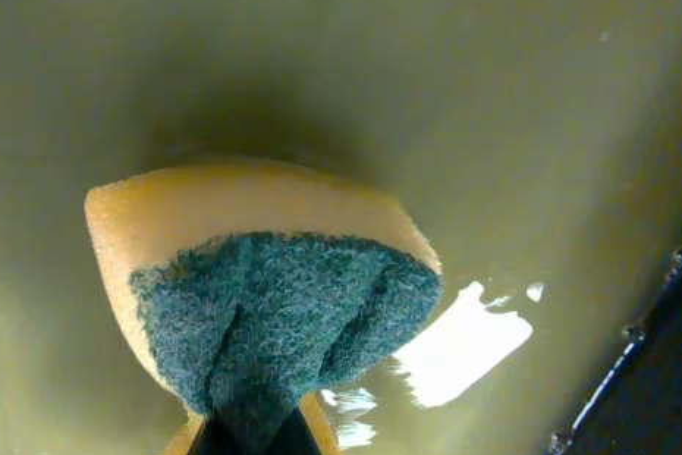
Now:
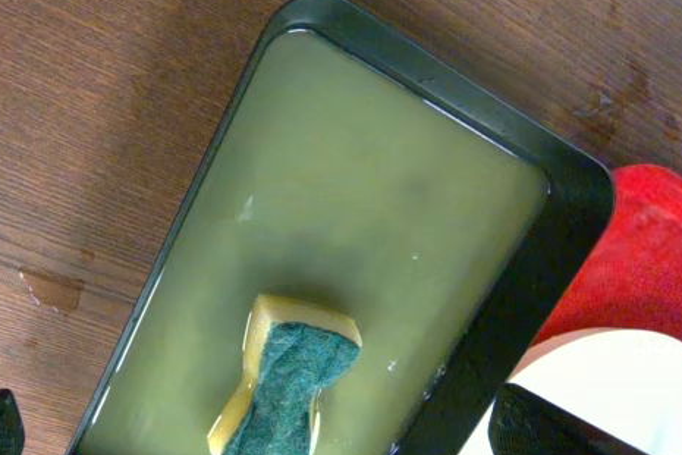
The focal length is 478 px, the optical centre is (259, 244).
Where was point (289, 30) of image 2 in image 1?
out of view
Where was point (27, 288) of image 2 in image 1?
out of view
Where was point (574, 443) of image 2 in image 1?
on the gripper
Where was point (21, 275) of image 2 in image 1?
out of view
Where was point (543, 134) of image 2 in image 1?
out of view
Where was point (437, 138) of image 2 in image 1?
out of view
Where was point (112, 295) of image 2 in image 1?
out of view
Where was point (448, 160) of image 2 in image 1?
out of view
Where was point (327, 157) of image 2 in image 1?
out of view
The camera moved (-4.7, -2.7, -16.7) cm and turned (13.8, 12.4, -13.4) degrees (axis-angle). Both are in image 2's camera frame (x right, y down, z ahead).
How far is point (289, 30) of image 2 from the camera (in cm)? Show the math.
Same point in image 1: out of view, so can't triangulate
Estimated depth: about 21.2 cm
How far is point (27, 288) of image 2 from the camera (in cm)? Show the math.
Same point in image 1: out of view, so can't triangulate
Estimated depth: about 23.3 cm
